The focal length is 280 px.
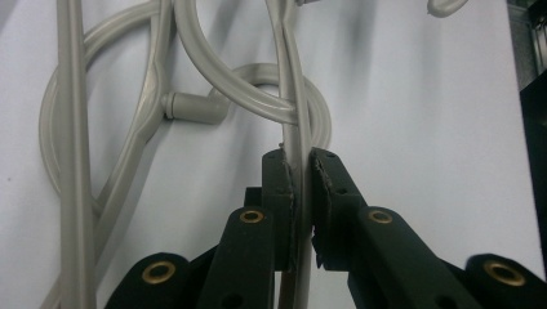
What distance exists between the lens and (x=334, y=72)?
0.162 metres

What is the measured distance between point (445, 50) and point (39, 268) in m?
0.244

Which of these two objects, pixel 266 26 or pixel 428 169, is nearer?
pixel 428 169

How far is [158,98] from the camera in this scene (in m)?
0.135

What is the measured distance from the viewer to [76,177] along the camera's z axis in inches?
3.86

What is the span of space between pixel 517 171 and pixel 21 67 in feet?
0.897

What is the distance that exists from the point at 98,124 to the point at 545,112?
19.51 inches

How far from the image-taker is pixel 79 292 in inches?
3.24

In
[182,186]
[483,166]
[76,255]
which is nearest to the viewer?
[76,255]

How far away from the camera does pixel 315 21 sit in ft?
0.572

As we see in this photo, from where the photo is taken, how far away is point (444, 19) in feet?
0.610

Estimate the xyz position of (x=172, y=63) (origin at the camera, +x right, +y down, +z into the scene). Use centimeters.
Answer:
(-5.5, -5.0, 15.4)

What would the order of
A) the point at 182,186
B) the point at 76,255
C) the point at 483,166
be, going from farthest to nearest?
1. the point at 483,166
2. the point at 182,186
3. the point at 76,255

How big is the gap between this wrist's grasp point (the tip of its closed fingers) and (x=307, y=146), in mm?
25

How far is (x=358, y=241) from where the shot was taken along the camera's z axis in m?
0.067

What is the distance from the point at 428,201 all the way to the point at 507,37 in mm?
137

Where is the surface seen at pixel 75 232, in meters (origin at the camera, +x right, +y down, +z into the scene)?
(-0.063, 0.025, 0.089)

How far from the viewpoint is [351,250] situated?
0.071 m

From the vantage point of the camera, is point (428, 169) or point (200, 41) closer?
point (200, 41)

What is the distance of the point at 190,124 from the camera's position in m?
0.142

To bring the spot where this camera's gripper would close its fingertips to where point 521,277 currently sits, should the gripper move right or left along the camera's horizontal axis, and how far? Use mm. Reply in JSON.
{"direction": "right", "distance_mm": 37}

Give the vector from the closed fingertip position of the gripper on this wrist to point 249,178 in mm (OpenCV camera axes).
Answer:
(-22, 5, 23)

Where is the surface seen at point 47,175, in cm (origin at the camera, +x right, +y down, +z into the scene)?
(-10.3, 1.0, 12.6)

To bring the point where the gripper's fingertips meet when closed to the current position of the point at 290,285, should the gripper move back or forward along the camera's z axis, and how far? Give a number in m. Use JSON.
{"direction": "back", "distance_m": 0.029}

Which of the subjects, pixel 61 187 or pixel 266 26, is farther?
pixel 266 26

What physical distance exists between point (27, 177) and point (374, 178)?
164 mm

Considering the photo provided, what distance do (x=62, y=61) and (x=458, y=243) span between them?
206mm
